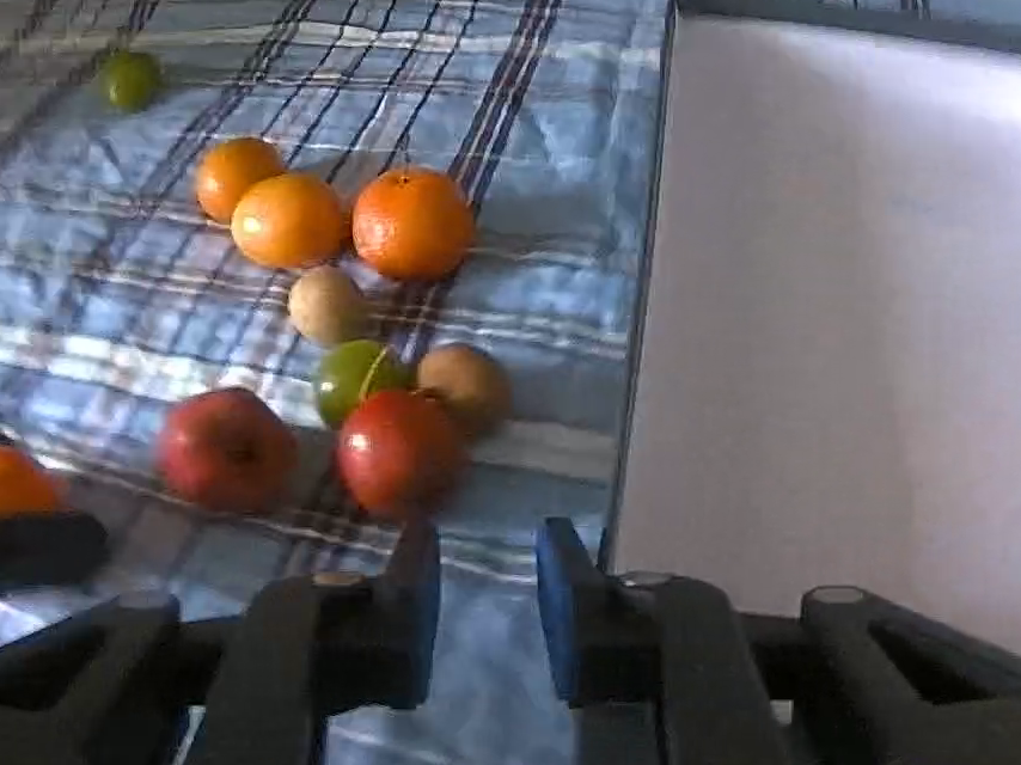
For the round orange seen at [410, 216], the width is 1.5 inches.
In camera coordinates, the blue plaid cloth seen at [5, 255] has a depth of 12.5 inches.
